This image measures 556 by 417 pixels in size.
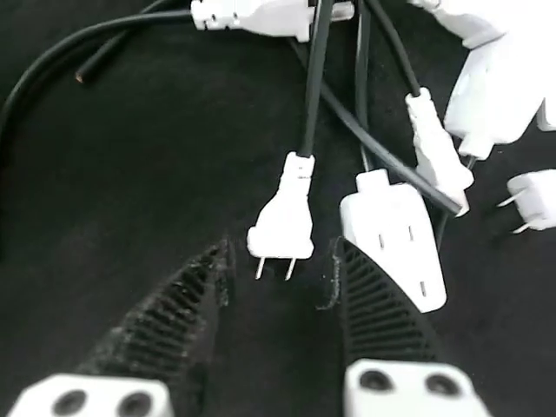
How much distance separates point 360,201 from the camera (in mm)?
150

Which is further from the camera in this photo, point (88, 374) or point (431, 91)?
point (431, 91)

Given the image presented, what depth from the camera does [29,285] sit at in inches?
5.79

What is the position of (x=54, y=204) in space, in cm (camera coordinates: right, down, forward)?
(-8.0, 0.1, 14.5)

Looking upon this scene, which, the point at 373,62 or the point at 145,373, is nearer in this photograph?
the point at 145,373

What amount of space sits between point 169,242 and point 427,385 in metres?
0.107

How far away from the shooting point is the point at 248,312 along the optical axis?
162mm

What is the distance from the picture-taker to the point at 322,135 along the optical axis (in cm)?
15.8

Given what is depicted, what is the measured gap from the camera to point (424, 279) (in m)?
0.147

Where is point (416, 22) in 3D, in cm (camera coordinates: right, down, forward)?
(5.7, -7.2, 15.7)

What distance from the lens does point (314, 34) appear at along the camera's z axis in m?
0.116

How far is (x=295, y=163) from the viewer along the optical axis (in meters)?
0.133

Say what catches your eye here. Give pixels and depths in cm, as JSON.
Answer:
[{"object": "white two-prong plug", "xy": [282, 228], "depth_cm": 13.6}, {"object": "white outlet socket", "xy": [395, 237], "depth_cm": 14.6}]

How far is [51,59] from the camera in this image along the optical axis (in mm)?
136

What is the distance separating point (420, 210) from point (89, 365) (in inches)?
4.65

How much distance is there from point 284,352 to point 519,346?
4.46 inches

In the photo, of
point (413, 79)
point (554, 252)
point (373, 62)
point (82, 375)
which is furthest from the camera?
point (554, 252)

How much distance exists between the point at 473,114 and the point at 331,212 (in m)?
0.064
